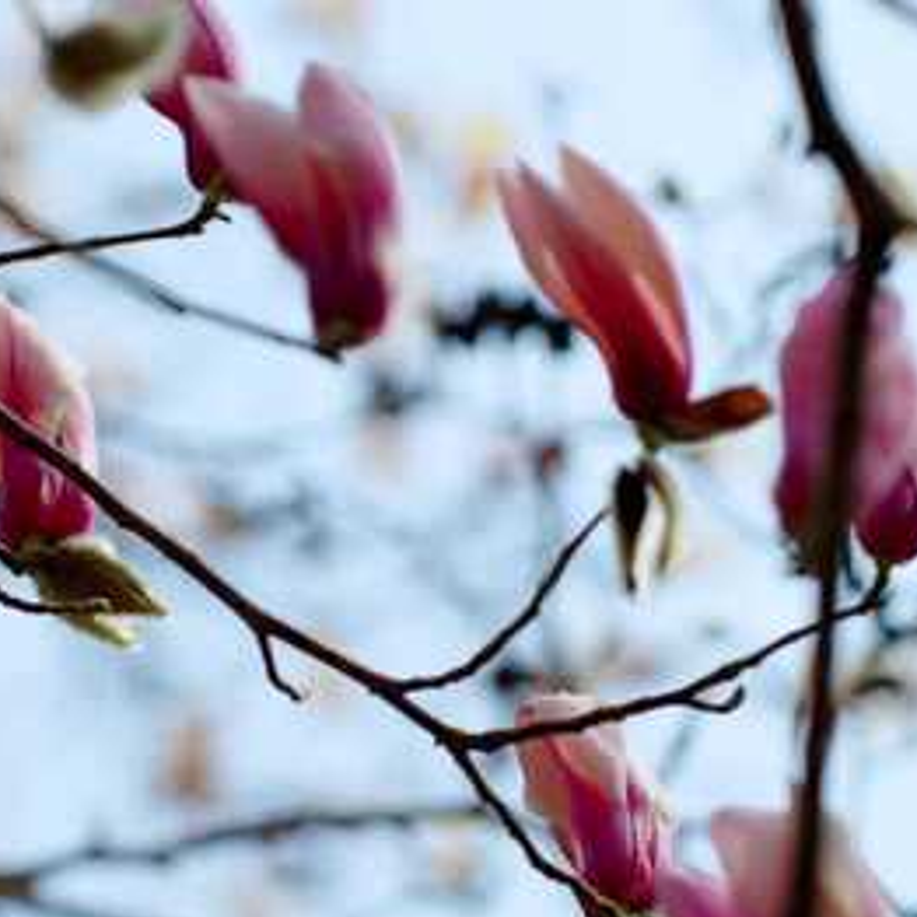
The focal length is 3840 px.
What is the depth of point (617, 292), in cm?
80.1
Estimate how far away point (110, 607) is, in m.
0.84
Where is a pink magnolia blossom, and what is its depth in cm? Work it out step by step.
Location: (883, 428)
Opposite edges: (831, 281), (890, 561)
Apparent size = sqrt((890 - 831)^2 + (561 - 281)^2) = 286 px
True size: about 5.7 cm
Depth = focal length * true size / apparent size = 3840 * 5.7 / 286 = 76.5 cm
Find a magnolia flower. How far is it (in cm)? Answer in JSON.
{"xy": [29, 477], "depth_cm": 85.2}
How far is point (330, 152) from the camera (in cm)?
79.0
